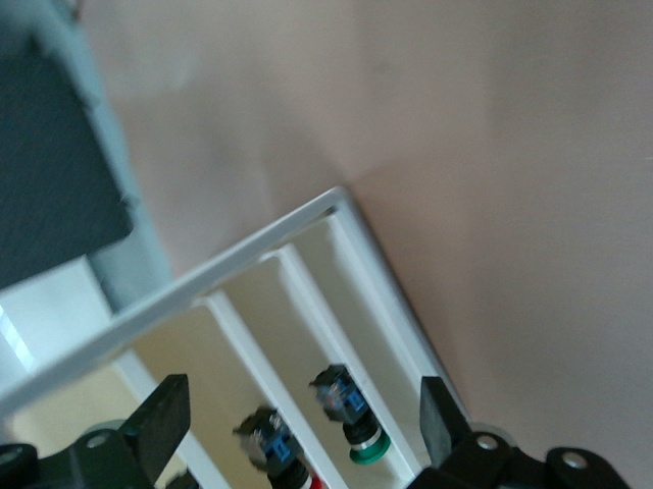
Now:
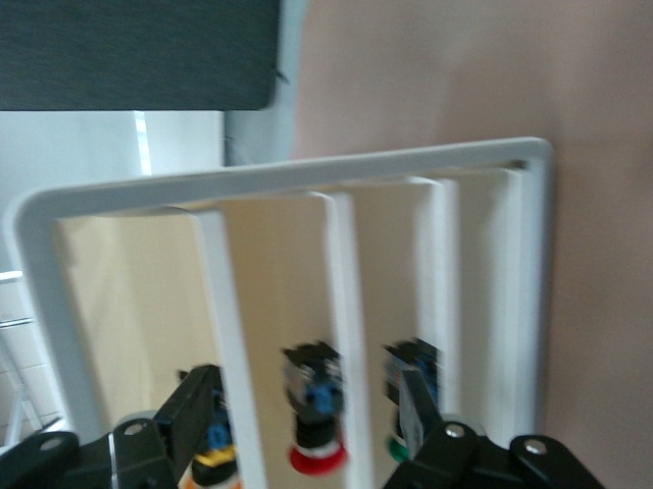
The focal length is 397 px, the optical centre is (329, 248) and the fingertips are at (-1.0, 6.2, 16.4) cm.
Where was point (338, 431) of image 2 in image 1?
[307, 467]
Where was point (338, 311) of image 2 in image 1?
[256, 375]
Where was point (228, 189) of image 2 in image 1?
[129, 333]
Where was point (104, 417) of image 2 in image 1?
out of view
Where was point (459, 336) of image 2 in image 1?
[352, 346]
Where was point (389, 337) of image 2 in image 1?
[312, 375]
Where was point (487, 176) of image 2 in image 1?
[314, 228]
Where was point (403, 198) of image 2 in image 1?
[264, 271]
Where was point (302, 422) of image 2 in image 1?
[272, 477]
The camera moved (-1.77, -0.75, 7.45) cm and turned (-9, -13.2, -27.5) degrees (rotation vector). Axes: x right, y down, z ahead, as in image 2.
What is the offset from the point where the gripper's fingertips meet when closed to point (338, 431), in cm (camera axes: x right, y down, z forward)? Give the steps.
Same point in image 1: (307, 467)
Lens distortion: small
Corrected for the turn = (307, 467) rotated by (9, 13.2, 27.5) degrees = (317, 380)
Parallax in y = 380 - 431 = -51 px
Pixels from centre = 380 - 248 = 132 px
Depth = (focal length * move down - pixels from centre * move ahead) / parallax = (397 * (-0.75) - 132 * 7.45) / (-51) = (-297.75 - 983.4) / (-51) = -1281.15 / (-51) = 25.1 cm
Right of the camera = (x - centre x) * depth / focal length = (338 - 329) * 25.1 / 397 = 0.6 cm
Down from the camera = (y - centre y) * depth / focal length = (431 - 248) * 25.1 / 397 = 11.6 cm
Offset = (right, down, depth) - fingertips = (0.6, 11.6, 25.1) - (-1.0, 6.2, 16.4) = (1.6, 5.4, 8.7) cm
Would the fingertips close on that exact spot? no
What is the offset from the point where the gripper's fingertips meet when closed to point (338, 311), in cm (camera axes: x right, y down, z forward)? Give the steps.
Same point in image 1: (256, 375)
Lens distortion: small
Corrected for the turn = (256, 375) rotated by (9, 13.2, 27.5) degrees = (313, 285)
Parallax in y = 285 - 311 = -26 px
Pixels from centre = 285 - 248 = 37 px
Depth = (focal length * move down - pixels from centre * move ahead) / parallax = (397 * (-0.75) - 37 * 7.45) / (-26) = (-297.75 - 275.65) / (-26) = -573.4 / (-26) = 22.1 cm
Right of the camera = (x - centre x) * depth / focal length = (338 - 329) * 22.1 / 397 = 0.5 cm
Down from the camera = (y - centre y) * depth / focal length = (311 - 248) * 22.1 / 397 = 3.5 cm
Offset = (right, down, depth) - fingertips = (0.5, 3.5, 22.1) - (-1.0, 6.2, 16.4) = (1.5, -2.7, 5.7) cm
Would the fingertips close on that exact spot? no
